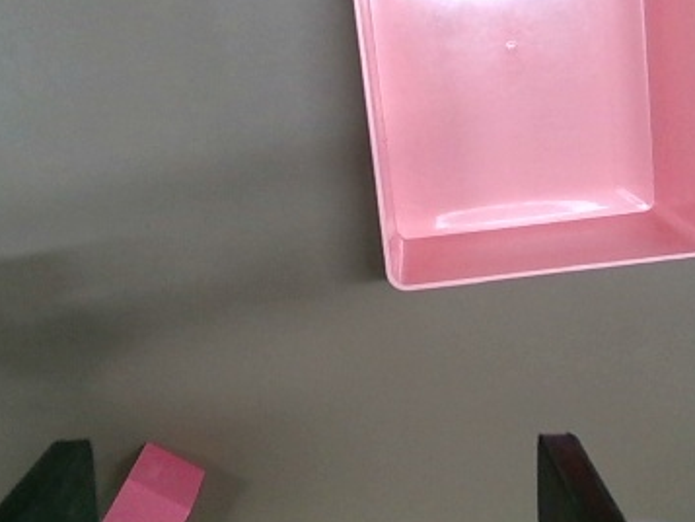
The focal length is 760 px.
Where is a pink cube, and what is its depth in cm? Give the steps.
Position in the image: (148, 515)
Opposite edges: (123, 487), (185, 520)
Size in the image = sqrt((185 - 123)**2 + (520 - 487)**2) = 70 px
Actual size ~ 5.9 cm
Distance = focal length * actual size / size in the image = 760 * 5.9 / 70 = 64.1 cm
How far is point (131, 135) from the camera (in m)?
0.632
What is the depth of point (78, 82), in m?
0.625
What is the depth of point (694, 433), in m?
0.678
